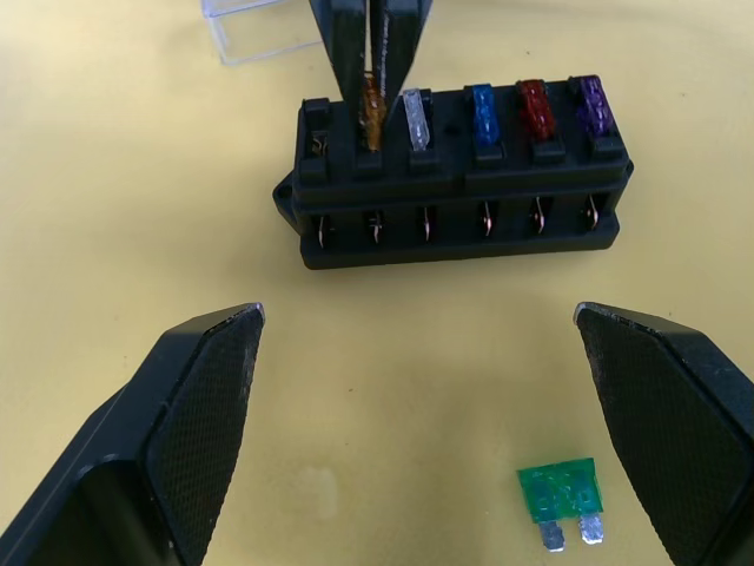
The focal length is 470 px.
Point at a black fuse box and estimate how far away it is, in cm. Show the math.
Pixel: (460, 199)
Endpoints: (278, 186), (630, 161)
Size in pixels = √((630 - 278)² + (186 - 161)²) = 353 px
True size ≈ 10.5 cm
Distance from the camera = focal length · true size / size in pixels = 470 · 10.5 / 353 = 14.0 cm
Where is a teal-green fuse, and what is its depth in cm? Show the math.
Pixel: (561, 492)
Endpoints: (531, 512), (600, 499)
Size in pixels = √((600 - 531)² + (512 - 499)²) = 70 px
True size ≈ 1.6 cm
Distance from the camera = focal length · true size / size in pixels = 470 · 1.6 / 70 = 10.7 cm
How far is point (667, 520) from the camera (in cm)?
7.1
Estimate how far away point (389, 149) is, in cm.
12.9
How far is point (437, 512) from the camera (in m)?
0.113
